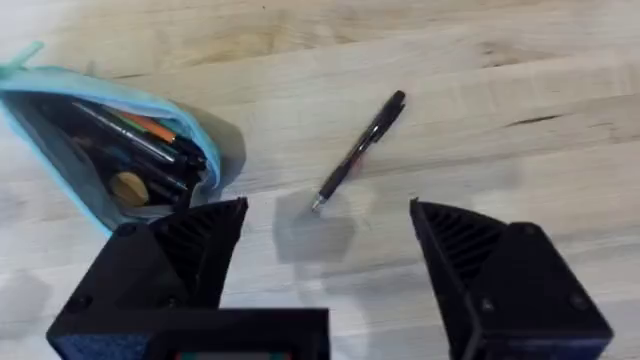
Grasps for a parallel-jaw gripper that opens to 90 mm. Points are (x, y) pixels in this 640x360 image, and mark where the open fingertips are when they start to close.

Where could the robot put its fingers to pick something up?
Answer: [[347, 135], [375, 157]]

